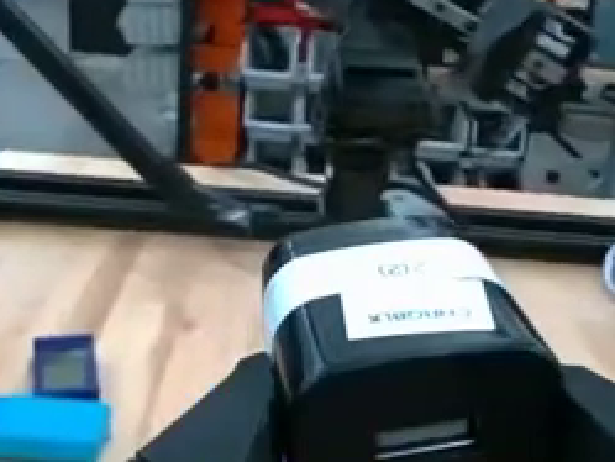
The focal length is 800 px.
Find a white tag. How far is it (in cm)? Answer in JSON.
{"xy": [413, 307], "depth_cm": 9.4}
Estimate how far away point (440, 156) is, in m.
2.270
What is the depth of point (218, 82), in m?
2.576
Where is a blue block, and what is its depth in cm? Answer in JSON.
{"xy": [28, 431], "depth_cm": 39.0}
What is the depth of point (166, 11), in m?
2.528
